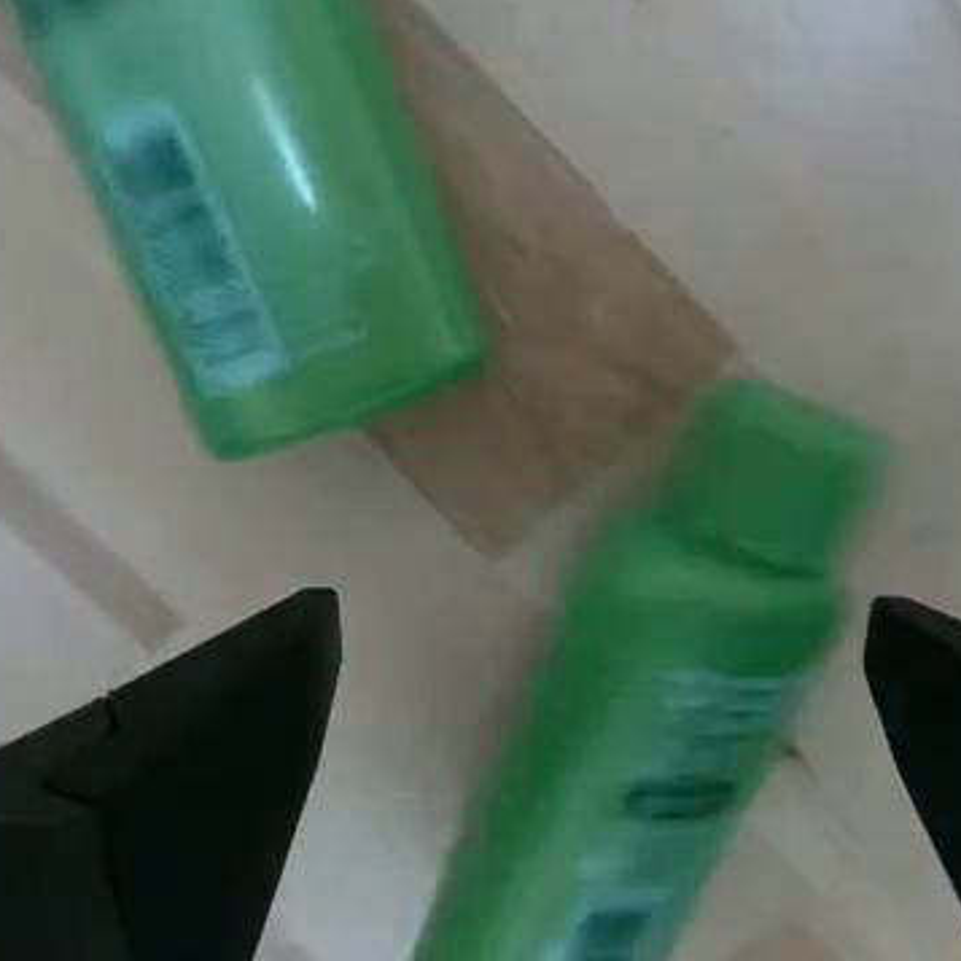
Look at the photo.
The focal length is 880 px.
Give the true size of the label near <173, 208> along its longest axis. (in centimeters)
about 3.1 cm
